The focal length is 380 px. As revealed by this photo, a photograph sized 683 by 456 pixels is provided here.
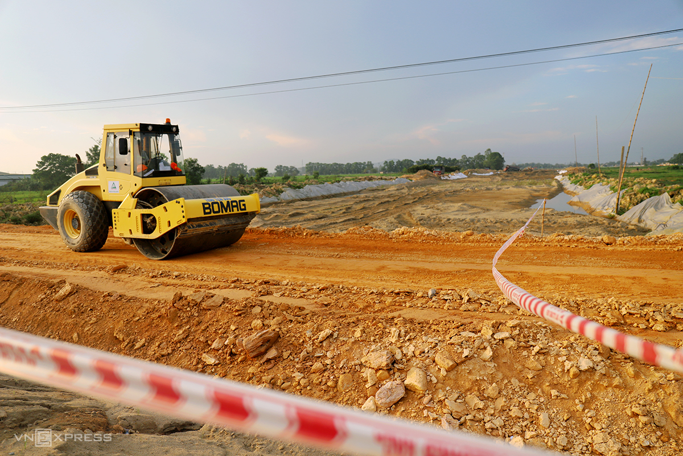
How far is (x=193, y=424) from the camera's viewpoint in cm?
388

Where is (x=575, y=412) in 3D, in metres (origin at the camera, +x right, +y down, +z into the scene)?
(2.16, 1.70, 3.46)

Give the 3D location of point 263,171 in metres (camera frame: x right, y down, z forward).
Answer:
(-8.86, -6.39, 42.84)

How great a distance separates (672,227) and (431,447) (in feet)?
52.6

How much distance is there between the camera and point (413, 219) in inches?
726

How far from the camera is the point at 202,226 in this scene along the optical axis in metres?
8.87

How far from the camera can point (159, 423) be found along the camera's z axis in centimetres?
368

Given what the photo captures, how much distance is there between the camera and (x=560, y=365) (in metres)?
3.81

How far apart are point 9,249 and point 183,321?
9002mm

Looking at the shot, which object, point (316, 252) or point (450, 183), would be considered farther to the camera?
point (450, 183)

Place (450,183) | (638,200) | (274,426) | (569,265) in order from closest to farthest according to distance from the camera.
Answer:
(274,426), (569,265), (638,200), (450,183)

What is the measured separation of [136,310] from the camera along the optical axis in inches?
228

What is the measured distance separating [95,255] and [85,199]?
1474mm

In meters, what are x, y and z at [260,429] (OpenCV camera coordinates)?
(-0.29, 0.72, 1.34)

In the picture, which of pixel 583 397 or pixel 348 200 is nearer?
pixel 583 397

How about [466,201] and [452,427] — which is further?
[466,201]

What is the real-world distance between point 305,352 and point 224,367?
3.35ft

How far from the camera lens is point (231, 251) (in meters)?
10.0

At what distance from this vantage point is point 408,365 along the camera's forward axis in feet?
13.2

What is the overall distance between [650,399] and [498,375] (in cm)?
131

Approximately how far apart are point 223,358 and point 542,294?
4.83 meters

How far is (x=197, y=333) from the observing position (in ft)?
16.8

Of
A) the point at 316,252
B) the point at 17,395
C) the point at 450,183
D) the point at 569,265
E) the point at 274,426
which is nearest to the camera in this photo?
the point at 274,426
